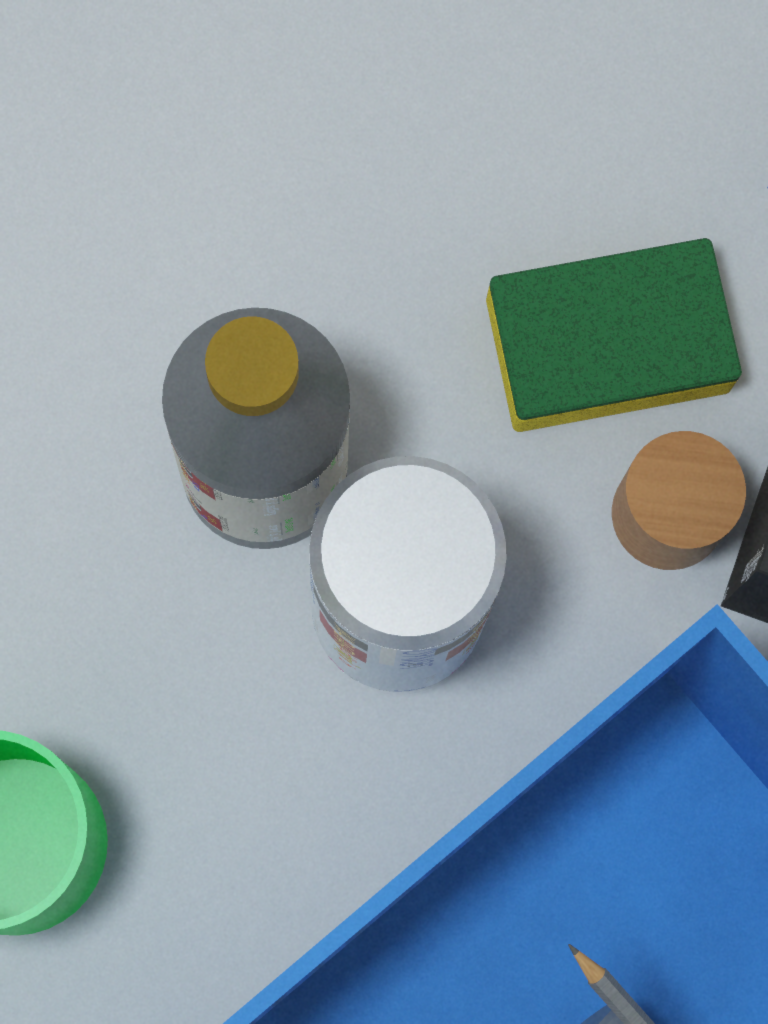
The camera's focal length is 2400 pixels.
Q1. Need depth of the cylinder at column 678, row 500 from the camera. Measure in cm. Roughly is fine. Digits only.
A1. 88

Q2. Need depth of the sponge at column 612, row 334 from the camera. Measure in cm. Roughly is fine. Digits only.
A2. 91

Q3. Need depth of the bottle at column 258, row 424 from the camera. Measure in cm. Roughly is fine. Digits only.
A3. 79

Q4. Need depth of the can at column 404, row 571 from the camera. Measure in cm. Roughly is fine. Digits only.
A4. 80

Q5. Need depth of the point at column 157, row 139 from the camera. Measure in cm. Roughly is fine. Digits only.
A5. 95

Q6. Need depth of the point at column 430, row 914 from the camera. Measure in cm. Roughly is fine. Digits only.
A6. 89

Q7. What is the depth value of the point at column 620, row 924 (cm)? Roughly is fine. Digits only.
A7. 89

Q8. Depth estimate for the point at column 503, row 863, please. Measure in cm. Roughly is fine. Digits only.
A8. 90

